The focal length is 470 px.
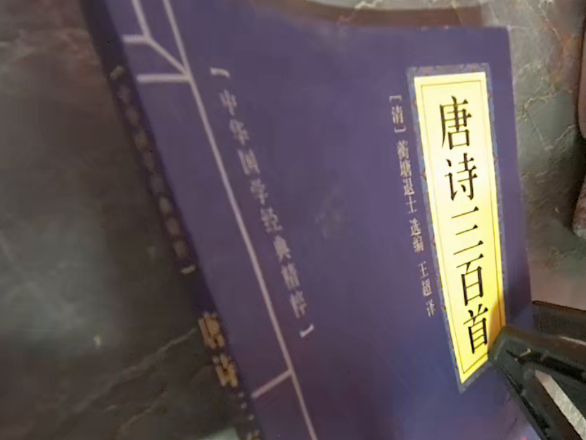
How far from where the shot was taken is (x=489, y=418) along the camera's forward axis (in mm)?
145

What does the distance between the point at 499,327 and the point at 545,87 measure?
97mm

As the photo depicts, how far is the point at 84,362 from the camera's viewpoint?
0.352ft

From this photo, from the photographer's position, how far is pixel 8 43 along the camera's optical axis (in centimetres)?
10.4

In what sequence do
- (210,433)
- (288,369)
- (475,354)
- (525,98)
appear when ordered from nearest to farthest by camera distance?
(288,369) → (210,433) → (475,354) → (525,98)

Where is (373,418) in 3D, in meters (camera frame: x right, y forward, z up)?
(0.019, 0.105, -0.043)

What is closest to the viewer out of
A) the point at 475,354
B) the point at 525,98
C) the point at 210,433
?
the point at 210,433

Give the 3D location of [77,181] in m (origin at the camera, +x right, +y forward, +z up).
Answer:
(-0.042, 0.108, 0.006)

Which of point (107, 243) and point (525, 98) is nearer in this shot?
point (107, 243)

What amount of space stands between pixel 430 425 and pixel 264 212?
0.240 ft

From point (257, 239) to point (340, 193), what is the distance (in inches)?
1.11

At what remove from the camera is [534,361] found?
5.58 inches

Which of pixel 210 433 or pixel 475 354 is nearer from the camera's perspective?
pixel 210 433

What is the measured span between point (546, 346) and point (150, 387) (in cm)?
11.6

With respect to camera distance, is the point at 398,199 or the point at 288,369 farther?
the point at 398,199

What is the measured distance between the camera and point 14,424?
0.334 feet

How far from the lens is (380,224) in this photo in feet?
0.40

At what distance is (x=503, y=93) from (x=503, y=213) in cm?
4.0

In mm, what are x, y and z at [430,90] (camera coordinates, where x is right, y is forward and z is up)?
(43, 144, 37)

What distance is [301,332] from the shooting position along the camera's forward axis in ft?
0.31

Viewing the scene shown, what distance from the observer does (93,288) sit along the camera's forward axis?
4.28 inches

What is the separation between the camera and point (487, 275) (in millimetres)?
154

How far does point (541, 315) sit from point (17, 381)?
0.530 feet
